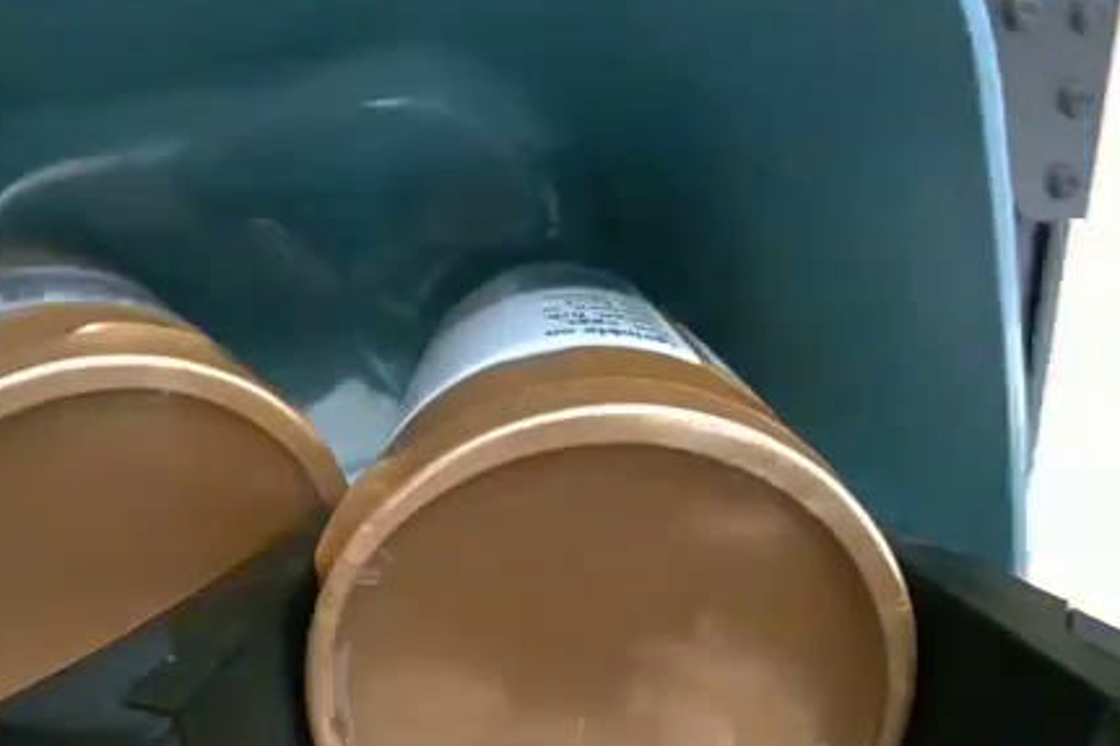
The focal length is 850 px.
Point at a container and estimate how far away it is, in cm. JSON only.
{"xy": [614, 651], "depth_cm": 8.4}
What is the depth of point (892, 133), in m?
0.121
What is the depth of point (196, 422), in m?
0.096
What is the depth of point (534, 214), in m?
0.188
